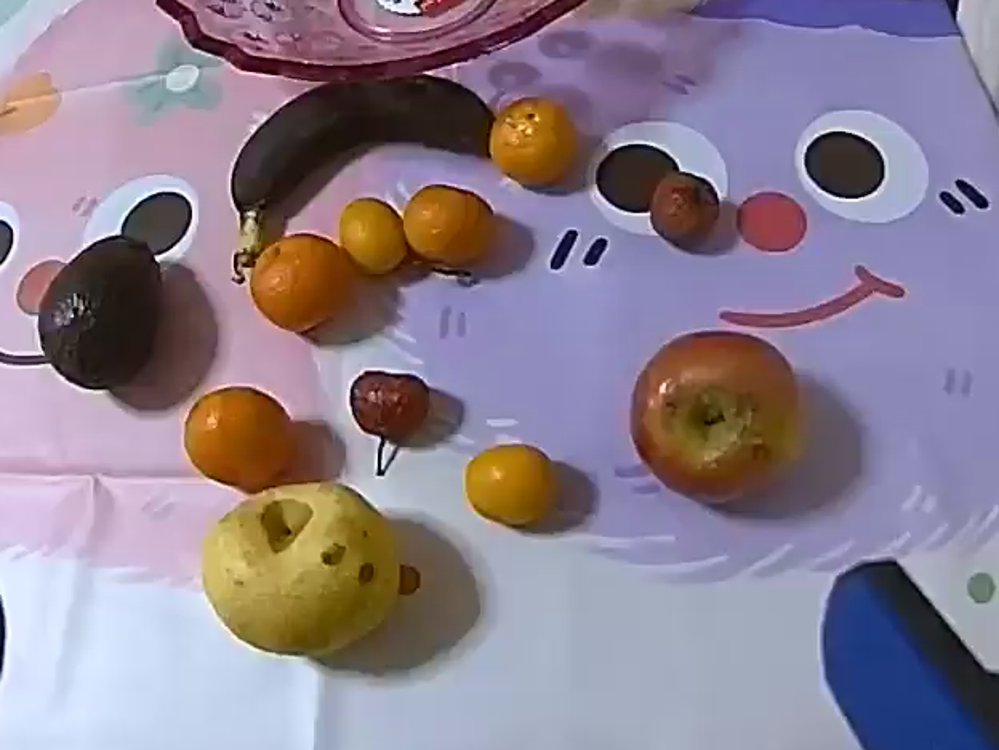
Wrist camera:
<question>A person facing toward the camera: which side of the dark banana is the avocado on for them, right or left?</question>
<answer>right</answer>
<question>If two balls were rolled at equal speed straight from the camera, one to the dark banana and one to the yellow pear, which object would be hit later, the yellow pear or the dark banana?</question>
<answer>the dark banana</answer>
<question>Rotate this picture by 180°. Which side is the red apple on relative to the yellow pear, left or right?</question>
<answer>left</answer>
<question>After rotating the image 180 degrees, would the yellow pear be shown higher than the avocado?</question>
<answer>yes</answer>
<question>If the image centre were the origin and the x-axis pointed right, would the avocado's x value be negative or positive?</question>
<answer>negative</answer>
<question>Would a block dropped immediately to the image-left of the red apple crowd the space between the red apple and the dark banana?</question>
<answer>yes</answer>
